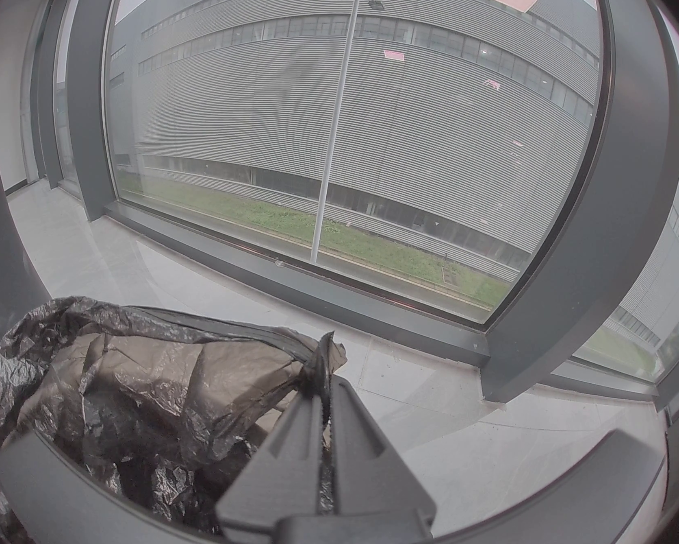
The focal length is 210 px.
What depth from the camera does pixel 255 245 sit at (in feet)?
1.62

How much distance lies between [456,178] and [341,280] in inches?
11.86

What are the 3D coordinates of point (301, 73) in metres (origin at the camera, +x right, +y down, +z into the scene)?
(-0.059, -0.348, 0.278)

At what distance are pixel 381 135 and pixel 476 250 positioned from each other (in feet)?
0.88

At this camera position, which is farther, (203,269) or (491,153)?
(203,269)

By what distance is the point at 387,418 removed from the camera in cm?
30.4

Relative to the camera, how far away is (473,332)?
41.5cm

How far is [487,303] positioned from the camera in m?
0.40

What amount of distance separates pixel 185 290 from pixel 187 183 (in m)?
0.30

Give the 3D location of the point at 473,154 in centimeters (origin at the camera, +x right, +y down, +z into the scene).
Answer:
(22.1, -18.8, 28.4)

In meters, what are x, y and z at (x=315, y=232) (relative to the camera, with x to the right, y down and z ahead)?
(-0.050, -0.083, 0.442)

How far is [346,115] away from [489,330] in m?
0.52

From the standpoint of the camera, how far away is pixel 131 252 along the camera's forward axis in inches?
17.58

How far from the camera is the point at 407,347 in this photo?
41.4 centimetres

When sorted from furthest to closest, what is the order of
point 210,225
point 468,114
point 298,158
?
1. point 210,225
2. point 298,158
3. point 468,114

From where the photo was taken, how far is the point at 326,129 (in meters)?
0.33

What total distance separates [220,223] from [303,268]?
26.6 cm

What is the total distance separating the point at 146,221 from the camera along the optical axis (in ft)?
1.71

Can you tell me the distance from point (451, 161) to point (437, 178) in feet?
0.12

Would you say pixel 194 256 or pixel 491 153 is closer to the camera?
pixel 491 153

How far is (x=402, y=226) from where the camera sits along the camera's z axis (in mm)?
385

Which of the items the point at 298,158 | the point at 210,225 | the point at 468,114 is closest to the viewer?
the point at 468,114
